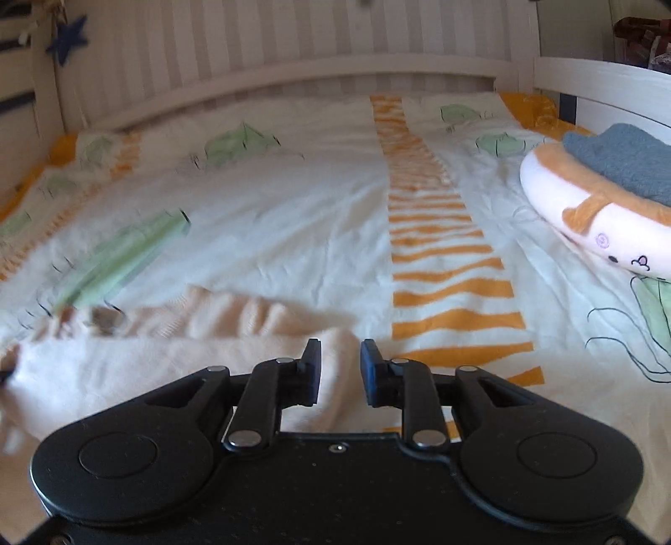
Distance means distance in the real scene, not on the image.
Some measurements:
distance the point at [293, 133] to the point at [482, 390] - 849 mm
distance the point at [190, 154] to the point at [535, 295] - 919 mm
distance the point at [325, 395] to the point at [182, 368] - 94 mm
depth order the point at [482, 390] vs the point at [325, 395] - farther - the point at [325, 395]
estimated depth of the point at [535, 295] - 208 mm
